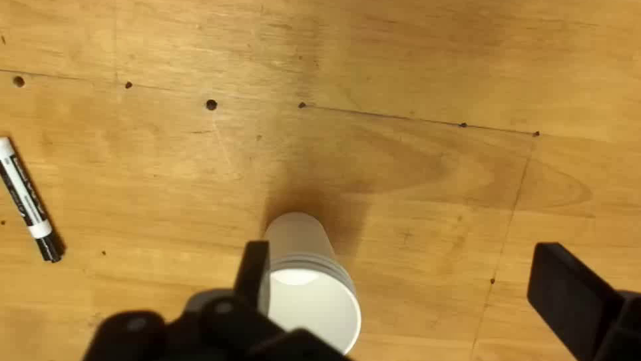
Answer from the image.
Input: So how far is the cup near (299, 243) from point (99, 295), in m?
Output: 0.231
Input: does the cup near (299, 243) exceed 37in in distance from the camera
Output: no
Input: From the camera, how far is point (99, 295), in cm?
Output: 47.3
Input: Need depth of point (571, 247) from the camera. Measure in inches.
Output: 19.1
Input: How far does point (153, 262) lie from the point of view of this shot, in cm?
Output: 46.5
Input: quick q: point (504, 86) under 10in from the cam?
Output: no
